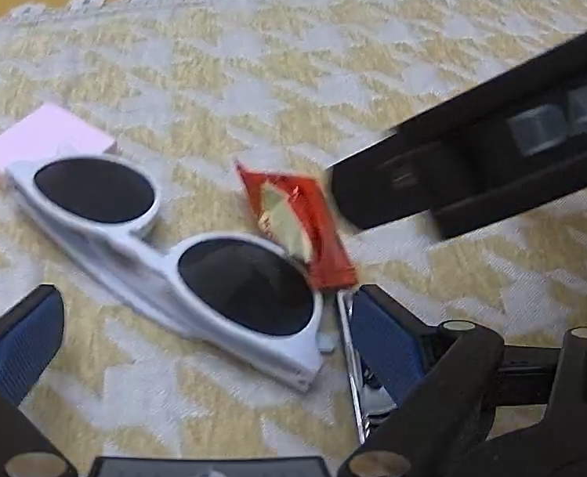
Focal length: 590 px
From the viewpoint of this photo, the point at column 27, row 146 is 211 mm away.
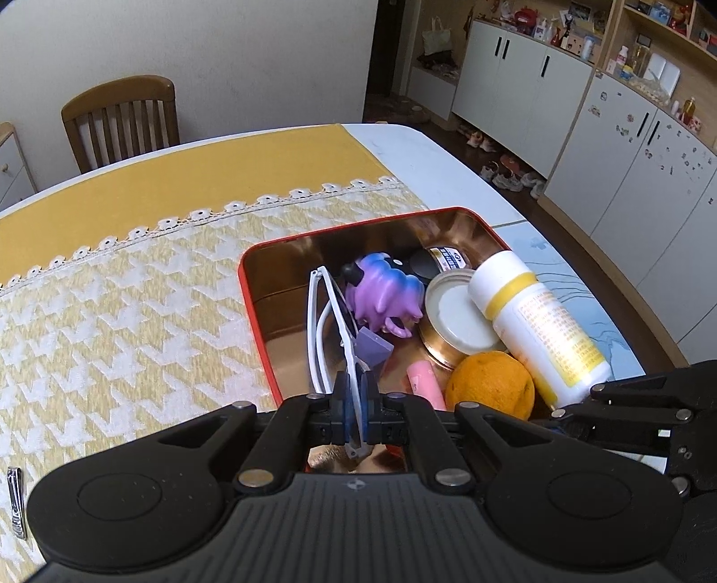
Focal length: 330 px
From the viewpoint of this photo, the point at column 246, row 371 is 213 mm away.
